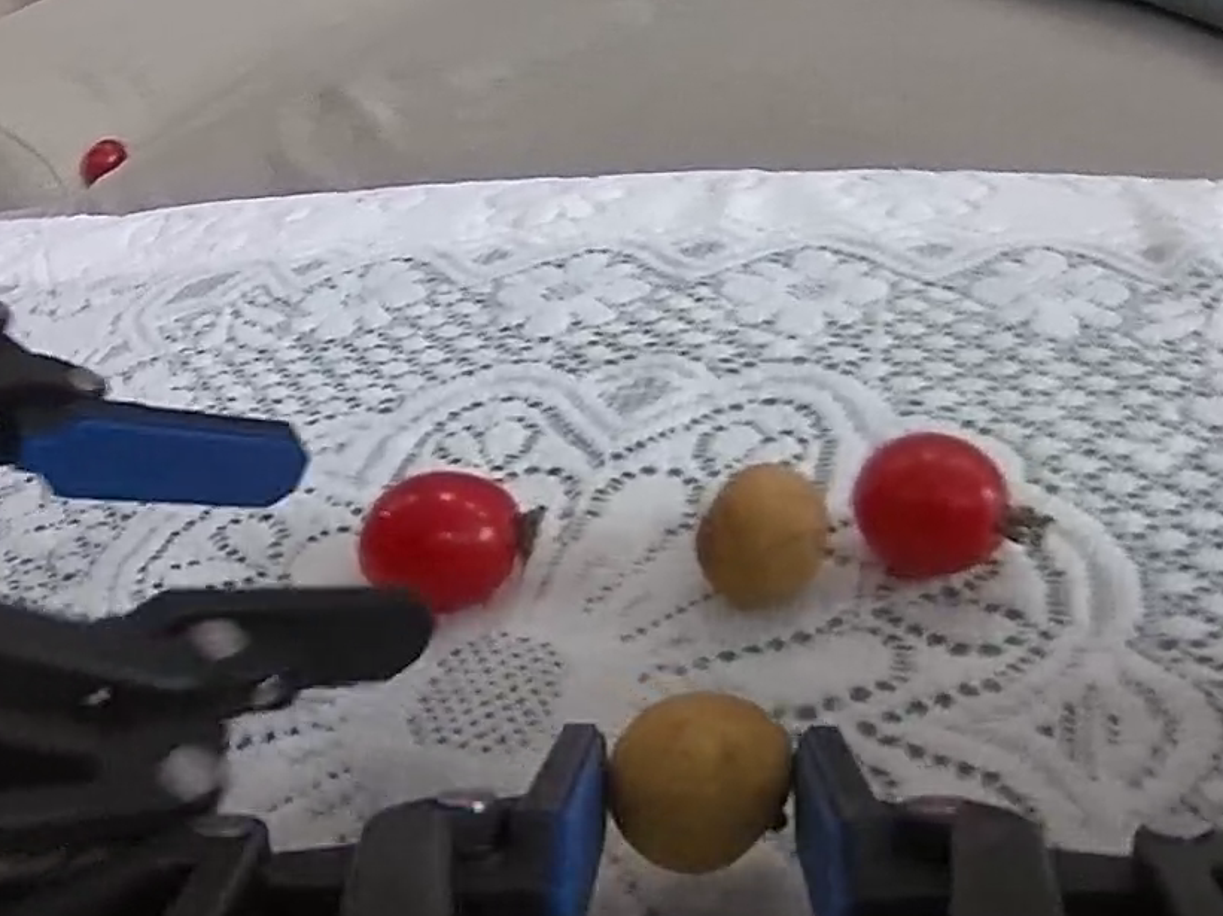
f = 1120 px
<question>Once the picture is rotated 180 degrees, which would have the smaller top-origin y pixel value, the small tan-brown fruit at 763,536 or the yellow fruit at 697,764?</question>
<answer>the yellow fruit</answer>
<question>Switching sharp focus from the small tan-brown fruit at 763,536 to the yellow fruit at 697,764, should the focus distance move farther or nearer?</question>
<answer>nearer</answer>
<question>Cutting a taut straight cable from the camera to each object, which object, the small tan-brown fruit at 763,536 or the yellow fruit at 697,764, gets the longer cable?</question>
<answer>the small tan-brown fruit</answer>
